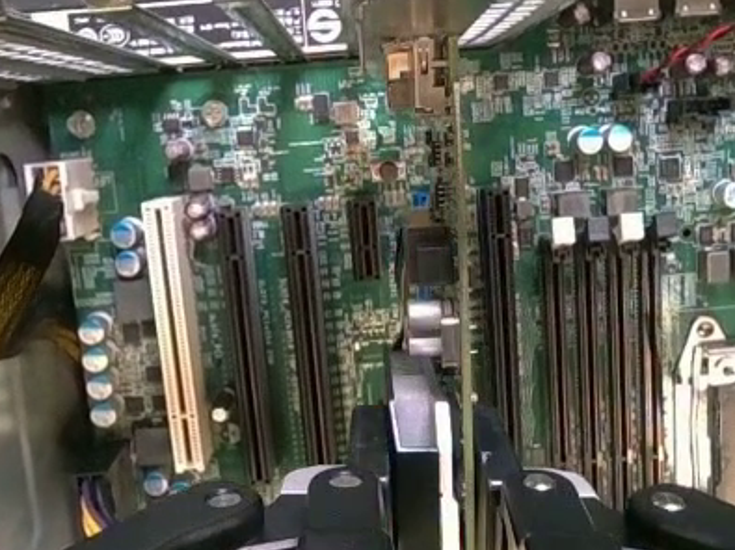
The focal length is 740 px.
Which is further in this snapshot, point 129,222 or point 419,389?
point 129,222

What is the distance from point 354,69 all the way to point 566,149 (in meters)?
0.071

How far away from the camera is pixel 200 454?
232 mm

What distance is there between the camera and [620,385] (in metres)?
0.240

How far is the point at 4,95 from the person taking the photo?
211 millimetres

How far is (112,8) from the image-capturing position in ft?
0.384

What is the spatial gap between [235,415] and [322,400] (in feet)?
0.097

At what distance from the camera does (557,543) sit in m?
0.093

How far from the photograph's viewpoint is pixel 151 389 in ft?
0.793

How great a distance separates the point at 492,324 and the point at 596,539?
141mm

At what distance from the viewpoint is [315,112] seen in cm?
22.4

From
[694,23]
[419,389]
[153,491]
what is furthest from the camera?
[153,491]

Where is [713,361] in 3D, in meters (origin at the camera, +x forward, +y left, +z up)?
(0.238, -0.112, -0.028)

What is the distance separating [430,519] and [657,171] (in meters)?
0.147

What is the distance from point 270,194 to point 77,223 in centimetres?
5.8

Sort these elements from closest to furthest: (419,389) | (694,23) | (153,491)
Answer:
(419,389)
(694,23)
(153,491)

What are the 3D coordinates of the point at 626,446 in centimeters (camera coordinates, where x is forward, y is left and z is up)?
(24.4, -8.5, -5.7)

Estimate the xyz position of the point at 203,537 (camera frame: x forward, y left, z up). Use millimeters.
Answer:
(98, 21, -34)

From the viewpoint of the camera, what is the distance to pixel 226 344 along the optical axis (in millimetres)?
238

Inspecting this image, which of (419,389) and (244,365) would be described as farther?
(244,365)

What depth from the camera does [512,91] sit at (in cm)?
22.4

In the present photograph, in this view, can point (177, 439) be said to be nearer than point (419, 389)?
No

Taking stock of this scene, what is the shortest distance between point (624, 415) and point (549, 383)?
2.7 centimetres
